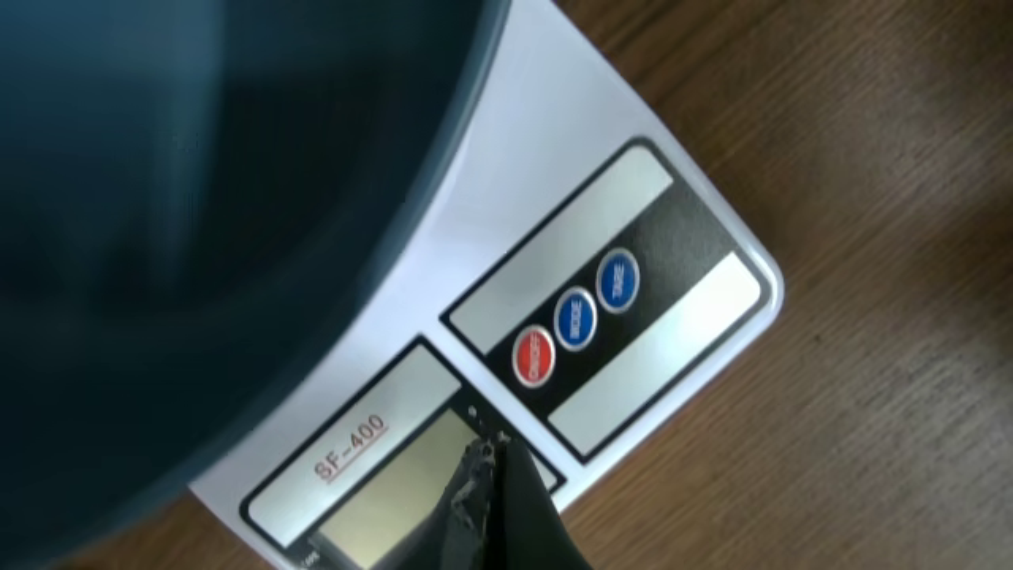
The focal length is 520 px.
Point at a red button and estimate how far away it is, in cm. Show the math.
Position in the image: (534, 357)
Edge pixels: (534, 328), (534, 387)
Size in the image = 387 − 328 = 59 px
Actual size ≈ 1.5 cm
Distance = focal length × actual size / size in the image = 520 × 1.5 / 59 = 13.2 cm
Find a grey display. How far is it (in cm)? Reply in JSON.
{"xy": [398, 499], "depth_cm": 13.6}
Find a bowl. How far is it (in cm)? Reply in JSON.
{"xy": [208, 190], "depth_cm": 11.3}
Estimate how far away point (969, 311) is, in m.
0.147
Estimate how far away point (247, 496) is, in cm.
13.3
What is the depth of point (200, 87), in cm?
11.2
